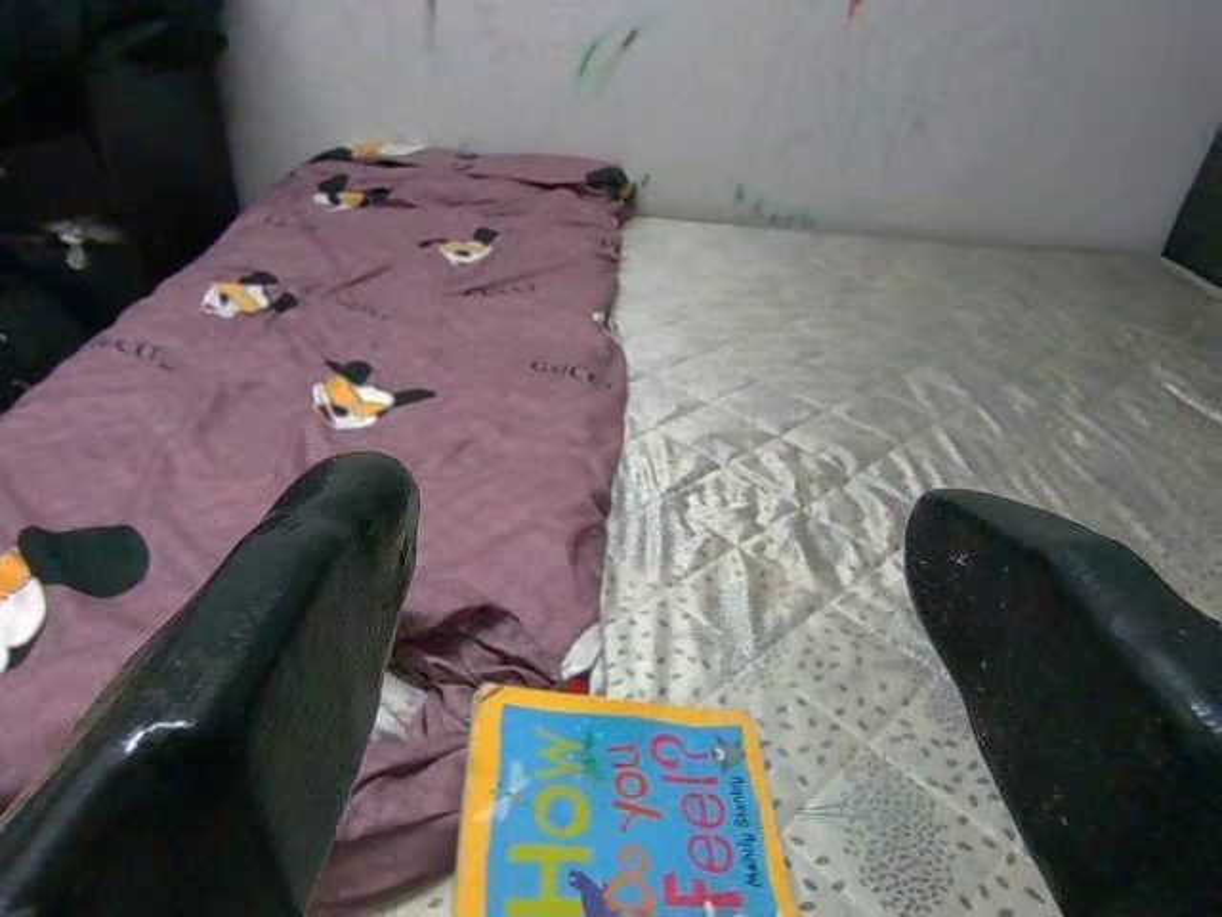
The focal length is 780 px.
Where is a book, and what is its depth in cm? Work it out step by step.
Pixel: (604, 807)
Edge pixels: (464, 801), (770, 801)
Size in the image = 770 − 464 = 306 px
Actual size ≈ 18.3 cm
Distance from the camera = focal length × actual size ÷ size in the image = 780 × 18.3 ÷ 306 = 46.6 cm
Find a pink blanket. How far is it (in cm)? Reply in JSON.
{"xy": [409, 310], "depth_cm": 98.6}
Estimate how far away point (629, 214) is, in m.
1.445
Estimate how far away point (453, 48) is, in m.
1.345
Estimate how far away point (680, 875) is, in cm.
42.2
